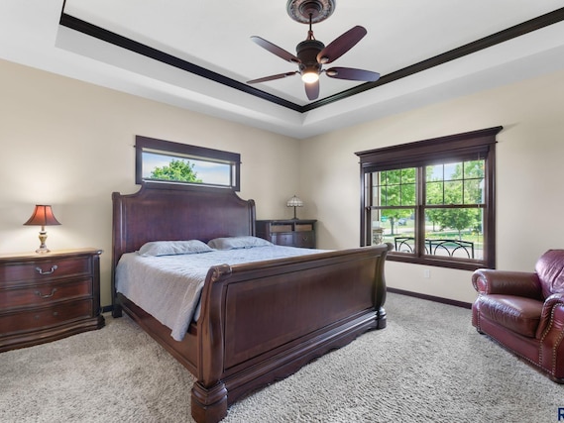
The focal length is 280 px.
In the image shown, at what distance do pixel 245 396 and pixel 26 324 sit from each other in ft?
7.47

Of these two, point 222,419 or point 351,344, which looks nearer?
point 222,419

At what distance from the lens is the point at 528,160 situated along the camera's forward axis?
129 inches

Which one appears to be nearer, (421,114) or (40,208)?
(40,208)

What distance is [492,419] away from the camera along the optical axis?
5.46 feet

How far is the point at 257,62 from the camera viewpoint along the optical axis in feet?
11.5

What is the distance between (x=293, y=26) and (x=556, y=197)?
3353mm

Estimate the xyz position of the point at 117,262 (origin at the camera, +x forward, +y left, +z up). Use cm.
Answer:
(347, 200, -61)

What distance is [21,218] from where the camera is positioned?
3032 mm

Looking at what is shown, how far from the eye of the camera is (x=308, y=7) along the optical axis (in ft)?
7.87

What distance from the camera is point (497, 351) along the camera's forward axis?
2.49m

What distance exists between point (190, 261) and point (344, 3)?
111 inches

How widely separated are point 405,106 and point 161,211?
12.4 ft

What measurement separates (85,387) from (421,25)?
4200 mm

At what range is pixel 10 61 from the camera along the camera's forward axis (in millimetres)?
3000

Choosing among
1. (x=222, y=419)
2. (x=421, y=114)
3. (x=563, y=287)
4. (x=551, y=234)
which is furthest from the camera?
(x=421, y=114)

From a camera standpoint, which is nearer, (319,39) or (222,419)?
(222,419)

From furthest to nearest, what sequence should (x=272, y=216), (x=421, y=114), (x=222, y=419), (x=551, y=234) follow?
(x=272, y=216), (x=421, y=114), (x=551, y=234), (x=222, y=419)

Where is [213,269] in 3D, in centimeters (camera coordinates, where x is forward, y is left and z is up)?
(165, 39, -34)

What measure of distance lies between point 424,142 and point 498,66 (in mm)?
1202

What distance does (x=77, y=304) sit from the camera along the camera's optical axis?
9.71ft

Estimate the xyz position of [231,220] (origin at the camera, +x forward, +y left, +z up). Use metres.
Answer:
(4.57, 0.81, -0.14)

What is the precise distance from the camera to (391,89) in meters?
3.86
